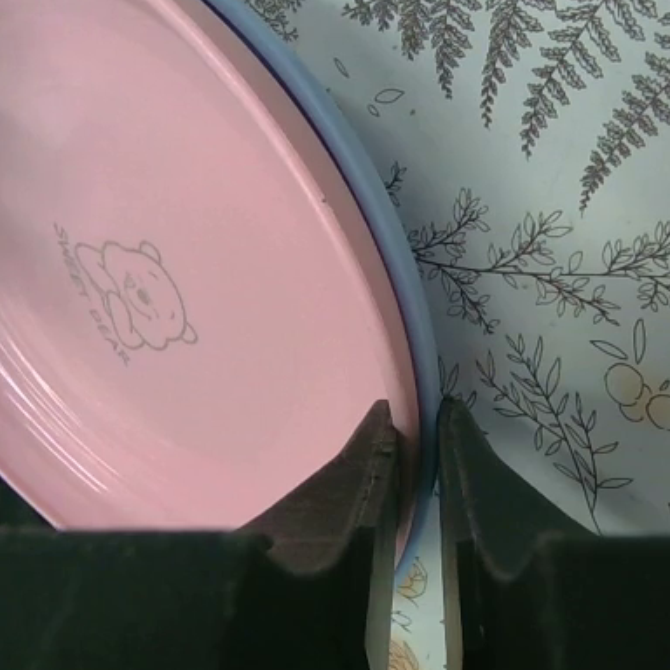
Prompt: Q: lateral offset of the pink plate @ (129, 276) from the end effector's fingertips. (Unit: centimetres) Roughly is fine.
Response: 8 centimetres left

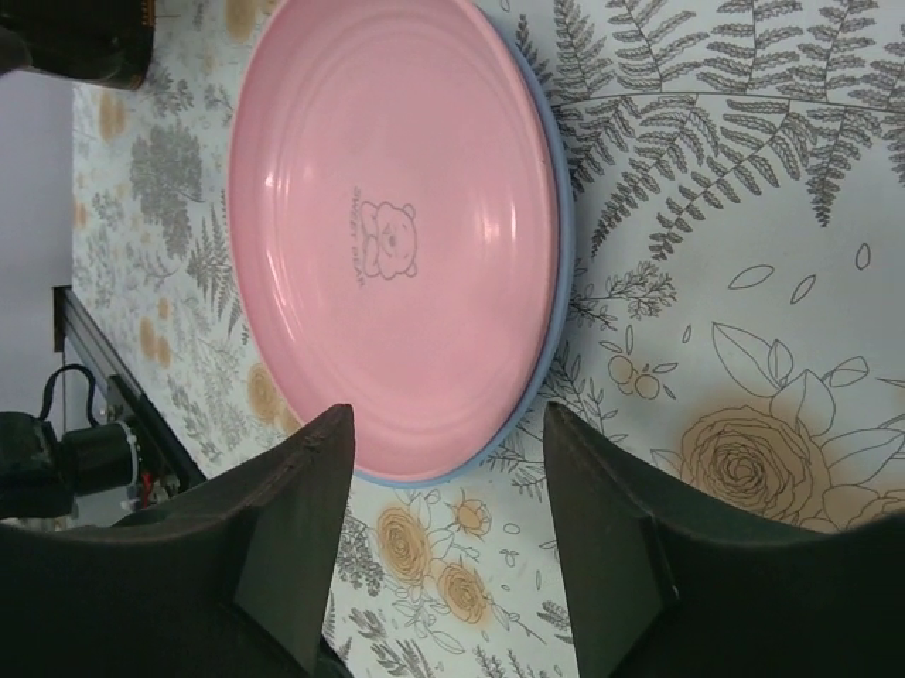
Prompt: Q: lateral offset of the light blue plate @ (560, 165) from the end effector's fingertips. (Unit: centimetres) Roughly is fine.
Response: 3 centimetres right

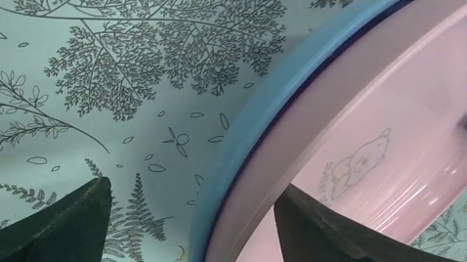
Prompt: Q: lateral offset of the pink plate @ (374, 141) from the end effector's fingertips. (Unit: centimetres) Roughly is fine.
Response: 9 centimetres right

